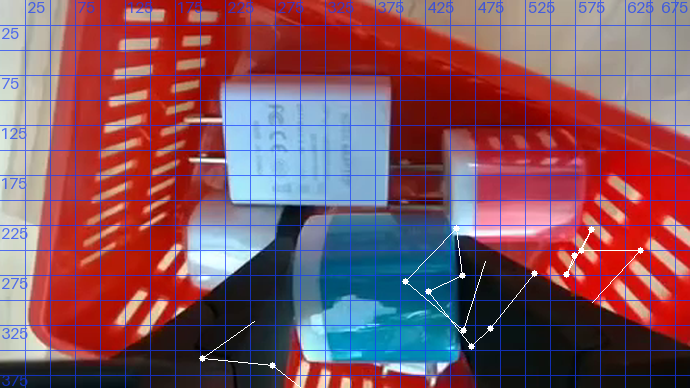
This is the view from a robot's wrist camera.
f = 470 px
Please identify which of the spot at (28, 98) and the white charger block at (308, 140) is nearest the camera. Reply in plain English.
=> Comparing the spot at (28, 98) and the white charger block at (308, 140), the smaller distance from the camera belongs to the white charger block at (308, 140).
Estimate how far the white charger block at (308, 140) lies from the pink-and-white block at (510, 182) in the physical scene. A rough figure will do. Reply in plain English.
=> The distance of the pink-and-white block at (510, 182) from the white charger block at (308, 140) is about 6 cm.
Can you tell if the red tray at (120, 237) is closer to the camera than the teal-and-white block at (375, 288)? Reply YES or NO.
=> NO.
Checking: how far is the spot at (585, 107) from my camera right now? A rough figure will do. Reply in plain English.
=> The photo places the spot at (585, 107) at a depth of 9 cm.
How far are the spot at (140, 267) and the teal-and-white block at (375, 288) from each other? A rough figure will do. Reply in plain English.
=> Straight-line distance, the spot at (140, 267) to the teal-and-white block at (375, 288): 10 cm.
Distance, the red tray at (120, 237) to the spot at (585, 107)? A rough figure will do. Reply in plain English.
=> As the crow flies, the red tray at (120, 237) to the spot at (585, 107) is 13 cm.
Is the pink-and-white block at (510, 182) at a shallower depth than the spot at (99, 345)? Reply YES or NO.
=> YES.
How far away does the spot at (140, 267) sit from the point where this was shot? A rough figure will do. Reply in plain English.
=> Seen from the camera, the spot at (140, 267) lies at a depth of 16 cm.
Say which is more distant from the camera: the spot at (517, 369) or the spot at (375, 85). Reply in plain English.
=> Comparing the spot at (517, 369) with the spot at (375, 85), the object at greater depth is the spot at (375, 85).
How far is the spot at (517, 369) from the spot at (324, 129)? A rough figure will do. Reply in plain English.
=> The actual distance between the spot at (517, 369) and the spot at (324, 129) is close to 8 cm.
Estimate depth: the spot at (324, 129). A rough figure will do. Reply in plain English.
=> The camera's distance to the spot at (324, 129) comes out to 13 cm.
